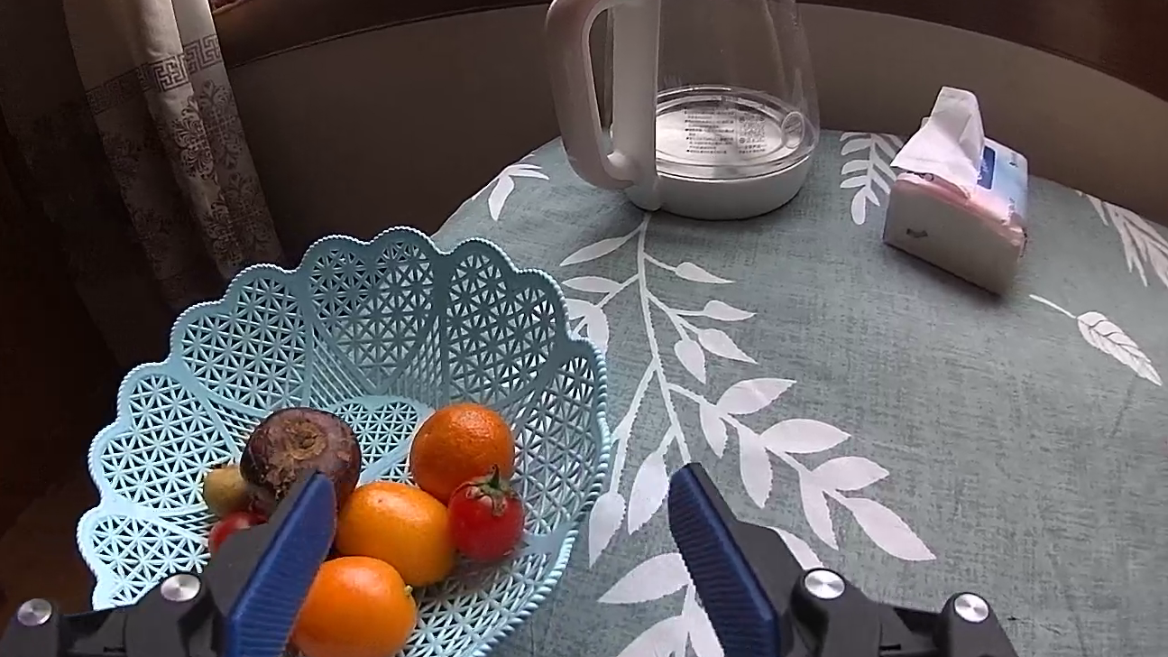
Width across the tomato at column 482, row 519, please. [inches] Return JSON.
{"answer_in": 1.0}
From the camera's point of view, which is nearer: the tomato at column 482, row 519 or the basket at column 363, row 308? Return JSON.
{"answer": "tomato"}
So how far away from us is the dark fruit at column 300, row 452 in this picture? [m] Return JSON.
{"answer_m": 0.173}
